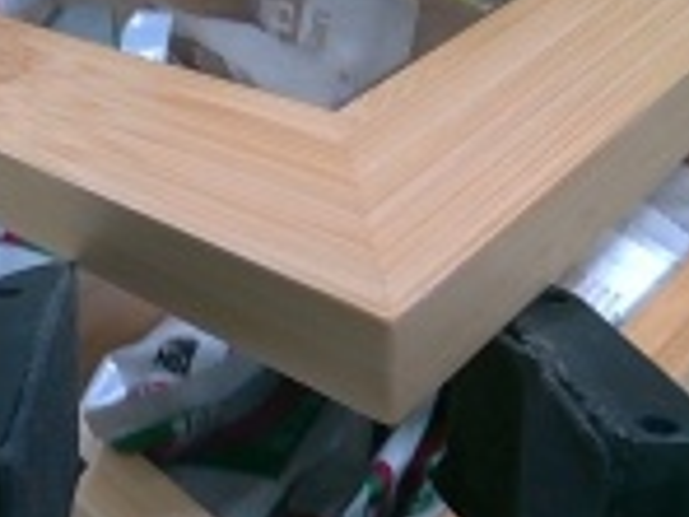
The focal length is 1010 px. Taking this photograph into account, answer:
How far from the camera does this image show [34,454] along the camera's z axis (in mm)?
76

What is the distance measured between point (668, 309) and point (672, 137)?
7.8 cm

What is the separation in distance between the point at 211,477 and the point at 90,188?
69 millimetres

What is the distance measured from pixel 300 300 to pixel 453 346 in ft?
0.04

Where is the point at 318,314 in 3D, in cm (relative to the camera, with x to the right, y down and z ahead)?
(-0.2, 0.4, 8.0)

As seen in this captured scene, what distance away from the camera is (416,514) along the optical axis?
141 millimetres

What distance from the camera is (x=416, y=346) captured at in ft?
0.26

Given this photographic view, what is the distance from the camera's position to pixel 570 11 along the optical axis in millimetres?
120

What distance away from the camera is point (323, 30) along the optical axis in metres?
0.24

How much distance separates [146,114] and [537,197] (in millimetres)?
38

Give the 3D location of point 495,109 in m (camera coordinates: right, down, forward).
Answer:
(0.014, -0.014, 0.099)

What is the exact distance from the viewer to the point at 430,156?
0.09 metres

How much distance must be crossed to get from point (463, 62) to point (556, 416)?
0.04m

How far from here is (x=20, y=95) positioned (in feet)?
0.35

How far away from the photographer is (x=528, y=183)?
0.292 ft

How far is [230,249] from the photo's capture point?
82 mm

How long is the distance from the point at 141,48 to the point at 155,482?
0.318 feet

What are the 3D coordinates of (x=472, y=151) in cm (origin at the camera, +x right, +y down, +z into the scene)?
(1.1, -0.9, 9.3)
